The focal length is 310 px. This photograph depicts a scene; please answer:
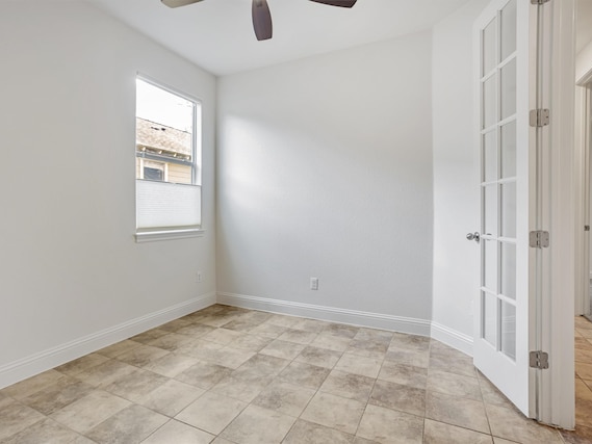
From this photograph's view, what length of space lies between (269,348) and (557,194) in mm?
2135

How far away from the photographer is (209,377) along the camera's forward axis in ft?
6.84

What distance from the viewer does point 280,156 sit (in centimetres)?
342

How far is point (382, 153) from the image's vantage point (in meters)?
2.99

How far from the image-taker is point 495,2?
2023mm

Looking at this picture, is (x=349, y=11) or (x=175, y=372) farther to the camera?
(x=349, y=11)

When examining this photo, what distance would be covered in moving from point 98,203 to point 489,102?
297 centimetres

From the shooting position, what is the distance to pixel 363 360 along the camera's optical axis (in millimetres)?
2393

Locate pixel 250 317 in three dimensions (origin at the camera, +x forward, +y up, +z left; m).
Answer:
(3.32, -1.02, 0.49)

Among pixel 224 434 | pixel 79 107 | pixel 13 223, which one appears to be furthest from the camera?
pixel 79 107

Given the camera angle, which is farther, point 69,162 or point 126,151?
point 126,151

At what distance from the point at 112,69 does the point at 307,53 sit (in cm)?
182

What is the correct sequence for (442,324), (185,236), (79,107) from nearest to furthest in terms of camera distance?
(79,107)
(442,324)
(185,236)

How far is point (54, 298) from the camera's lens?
2.17 m

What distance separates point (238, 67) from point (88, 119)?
1.74 m

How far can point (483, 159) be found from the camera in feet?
7.23

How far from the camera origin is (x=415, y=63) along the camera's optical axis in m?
2.87

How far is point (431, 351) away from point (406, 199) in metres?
1.30

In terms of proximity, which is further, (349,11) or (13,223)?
(349,11)

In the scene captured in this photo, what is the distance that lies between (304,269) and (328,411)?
5.52 feet

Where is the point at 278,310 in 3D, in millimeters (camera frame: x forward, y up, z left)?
(3469, -976, 203)

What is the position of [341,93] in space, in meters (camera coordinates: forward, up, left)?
(3.15, 1.28, -0.45)

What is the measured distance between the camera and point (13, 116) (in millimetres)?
1927
